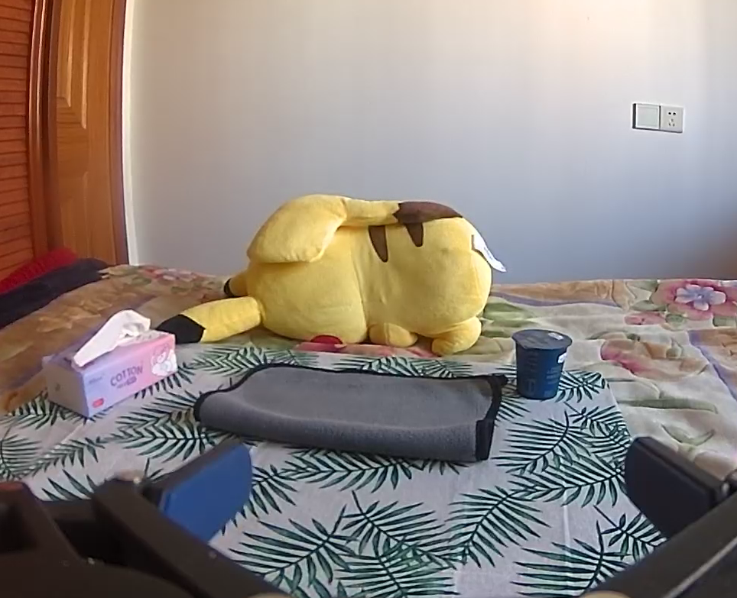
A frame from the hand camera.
**Measure the straight-line distance from the spot at (446, 379) to the spot at (469, 375). Use cm.**
~3.9 cm

**Measure the straight-line distance from the spot at (696, 478) to the spot at (365, 94). Use cm.**
~179.4 cm

**Measure the straight-line distance from the spot at (699, 42) to the spot at (286, 141). Use cm.**
~139.6 cm

**Quick sanity check: the spot at (696, 478) more than 4 cm out from the camera?**
yes

